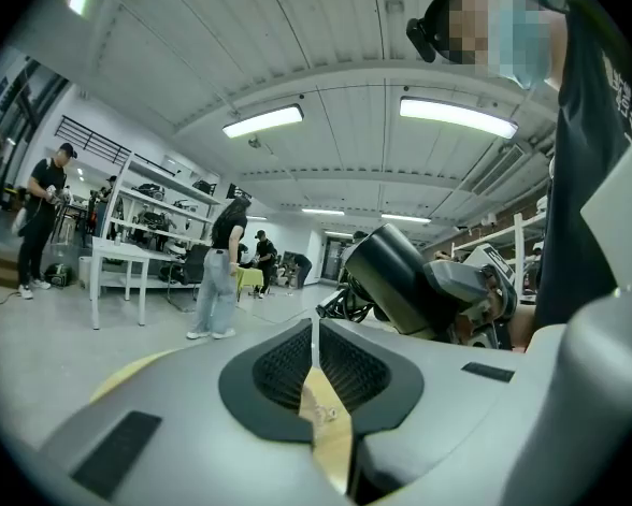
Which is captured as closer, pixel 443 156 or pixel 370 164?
pixel 443 156

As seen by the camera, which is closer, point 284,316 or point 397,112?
point 397,112

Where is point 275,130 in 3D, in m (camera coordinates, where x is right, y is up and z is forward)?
(-0.641, 1.947, 2.142)

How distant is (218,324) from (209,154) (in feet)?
11.584

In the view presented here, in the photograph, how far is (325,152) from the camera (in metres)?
2.542

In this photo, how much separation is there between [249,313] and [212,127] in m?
3.351

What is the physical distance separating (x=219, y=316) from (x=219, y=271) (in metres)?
0.542

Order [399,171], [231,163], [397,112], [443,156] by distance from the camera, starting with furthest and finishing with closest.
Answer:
[231,163], [399,171], [443,156], [397,112]

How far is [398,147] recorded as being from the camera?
2044 millimetres

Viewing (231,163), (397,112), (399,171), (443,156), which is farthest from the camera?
(231,163)

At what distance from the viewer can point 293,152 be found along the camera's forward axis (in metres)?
2.680

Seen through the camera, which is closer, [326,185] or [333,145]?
[333,145]

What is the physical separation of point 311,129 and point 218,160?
2507 millimetres

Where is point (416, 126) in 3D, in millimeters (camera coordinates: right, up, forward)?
(1306, 1608, 1541)

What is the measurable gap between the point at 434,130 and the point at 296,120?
178.4 cm

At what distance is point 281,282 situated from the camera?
5.980 metres

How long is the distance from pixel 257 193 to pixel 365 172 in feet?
10.941

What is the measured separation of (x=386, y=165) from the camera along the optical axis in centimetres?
257.8

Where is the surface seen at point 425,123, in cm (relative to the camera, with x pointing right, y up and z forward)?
(138.2, 160.5, 144.8)

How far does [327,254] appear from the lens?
6242 millimetres

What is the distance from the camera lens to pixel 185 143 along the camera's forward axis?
2340mm

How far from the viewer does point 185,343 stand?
1294mm

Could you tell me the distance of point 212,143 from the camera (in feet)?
8.224
